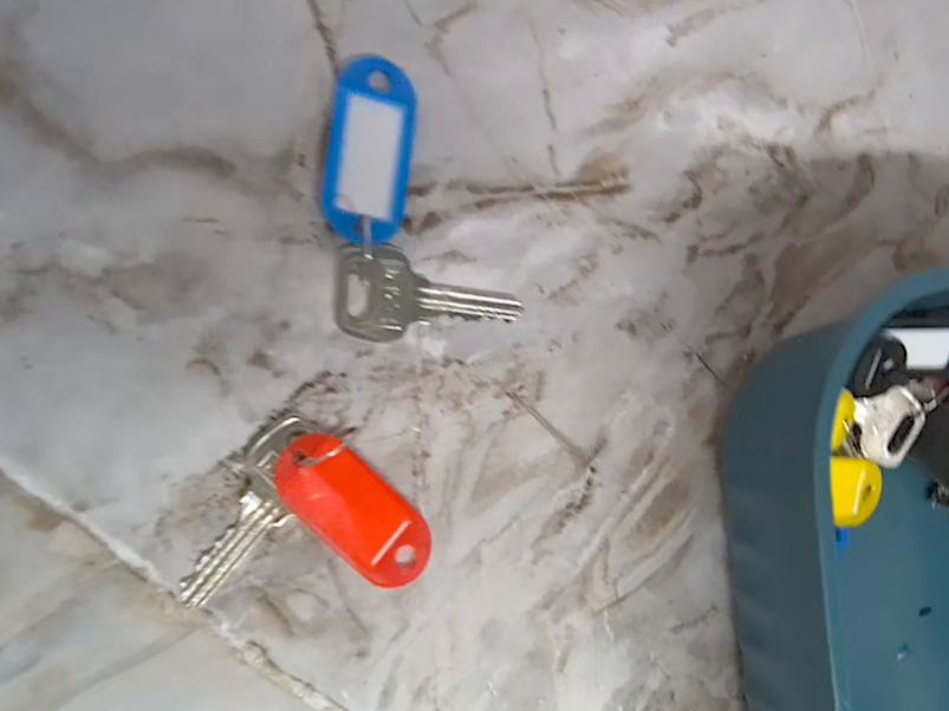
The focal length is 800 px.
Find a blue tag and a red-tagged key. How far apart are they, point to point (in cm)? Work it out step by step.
Blue tag: at (369, 139), depth ≈ 21.2 cm
Red-tagged key: at (338, 494), depth ≈ 20.8 cm
Offset in the image plane ≈ 8.8 cm
Depth offset = 21.2 - 20.8 = 0.4 cm
Distance = sqrt(offset in the image plane^2 + depth offset^2) = sqrt(8.8^2 + 0.4^2) = 8.8 cm
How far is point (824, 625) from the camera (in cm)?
19.6
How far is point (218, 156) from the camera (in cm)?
20.2
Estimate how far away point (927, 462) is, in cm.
28.0
